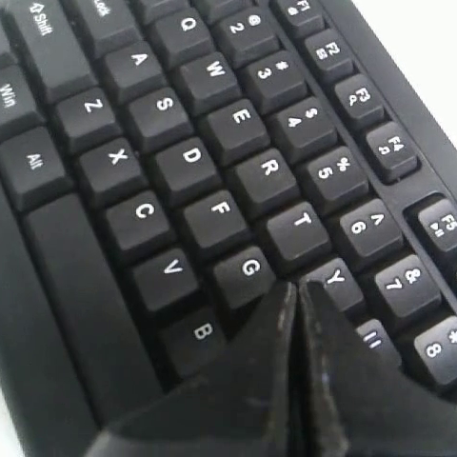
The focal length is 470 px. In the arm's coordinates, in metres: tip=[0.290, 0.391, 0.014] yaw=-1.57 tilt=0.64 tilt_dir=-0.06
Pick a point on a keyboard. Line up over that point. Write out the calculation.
Keyboard: at (194, 154)
Spot straight below the gripper: (295, 341)
Gap right in the image ≈ -0.030 m
Gap up in the image ≈ 0.053 m
Image right, in the arm's axes = (cos(yaw), sin(yaw)) = (cos(-1.57), sin(-1.57)) = (0.001, -1.000)
Image up, in the arm's axes = (-sin(yaw), cos(yaw)) = (1.000, 0.001)
Move = gap right * image right + gap up * image up = -0.030 * (0.001, -1.000) + 0.053 * (1.000, 0.001) = (0.053, 0.030) m
Target = tip + move = (0.290, 0.391) + (0.053, 0.030) = (0.343, 0.421) m
Length of the move = sqrt(0.053^2 + 0.030^2) = 0.061 m
Lined up before the move (within 0.02 m)? 0.061 >= 0.02, so no
